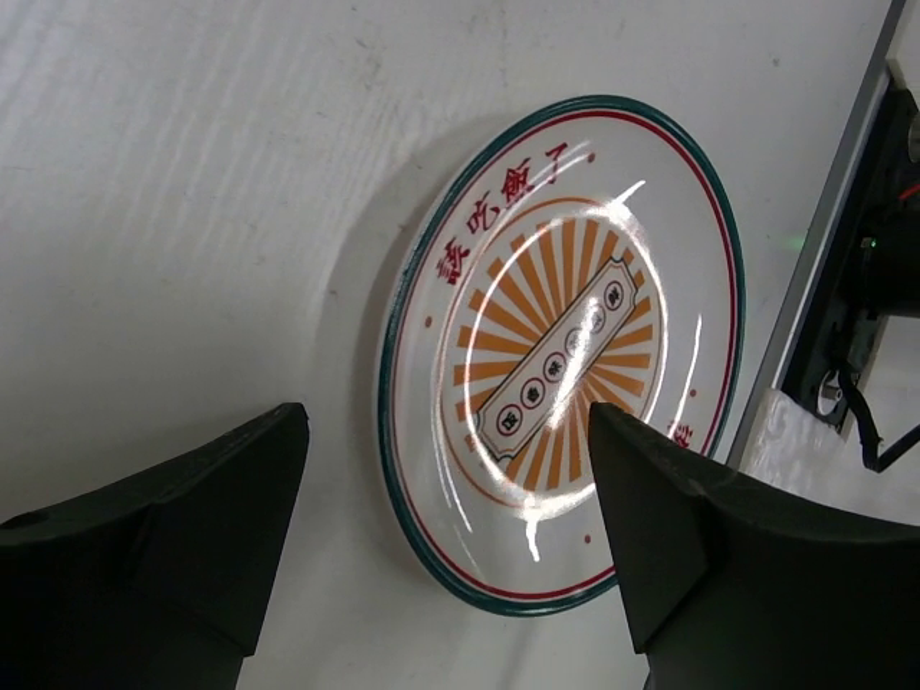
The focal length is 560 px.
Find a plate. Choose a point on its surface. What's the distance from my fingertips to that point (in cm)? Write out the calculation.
Where the fingertips would meet: pixel (441, 414), depth ≈ 14.9 cm
Plate: pixel (572, 273), depth ≈ 19.5 cm
Forward = object depth - fingertip depth = 19.5 - 14.9 = 4.6 cm
Right of the fingertips ≈ 4.4 cm
Down from the fingertips ≈ -4.4 cm
Total distance = √(forward² + right² + down²) = √(4.6² + 4.4² + (-4.4)²) = 7.7 cm
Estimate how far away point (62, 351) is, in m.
0.117
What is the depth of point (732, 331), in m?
0.245
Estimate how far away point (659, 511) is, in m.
0.093
